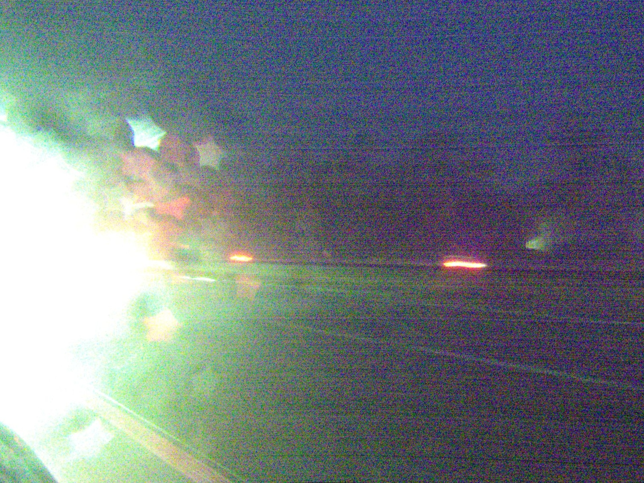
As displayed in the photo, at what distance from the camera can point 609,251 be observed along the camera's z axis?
1430 inches

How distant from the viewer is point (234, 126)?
157cm

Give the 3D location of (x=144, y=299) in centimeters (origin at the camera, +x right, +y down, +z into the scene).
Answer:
(-522, 165, 1188)

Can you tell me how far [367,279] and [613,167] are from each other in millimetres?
41179

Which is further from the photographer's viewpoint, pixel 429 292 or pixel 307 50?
pixel 429 292

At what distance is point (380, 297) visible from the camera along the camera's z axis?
450 inches

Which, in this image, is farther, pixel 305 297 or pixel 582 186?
pixel 582 186

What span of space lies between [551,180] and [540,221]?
18.9 ft

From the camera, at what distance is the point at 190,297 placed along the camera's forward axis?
12170mm

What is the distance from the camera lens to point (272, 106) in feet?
4.69

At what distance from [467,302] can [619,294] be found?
303 cm

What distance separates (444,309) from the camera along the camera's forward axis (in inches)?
388

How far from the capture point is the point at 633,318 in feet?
24.9

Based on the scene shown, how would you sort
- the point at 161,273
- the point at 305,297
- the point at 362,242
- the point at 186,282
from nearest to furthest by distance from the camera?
the point at 305,297, the point at 186,282, the point at 161,273, the point at 362,242

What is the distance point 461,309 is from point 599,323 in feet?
9.16

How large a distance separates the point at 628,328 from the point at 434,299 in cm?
419

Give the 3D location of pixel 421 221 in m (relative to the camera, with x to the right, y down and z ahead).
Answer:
(12.68, -2.45, 51.02)

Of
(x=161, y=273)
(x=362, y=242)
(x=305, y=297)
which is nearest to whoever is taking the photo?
(x=305, y=297)

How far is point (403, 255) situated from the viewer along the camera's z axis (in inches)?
2023

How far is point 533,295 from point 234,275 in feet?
37.4

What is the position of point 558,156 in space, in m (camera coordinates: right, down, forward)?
(27.14, -9.45, 45.56)

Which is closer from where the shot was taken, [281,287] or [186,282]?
[281,287]

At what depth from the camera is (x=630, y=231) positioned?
36.7m
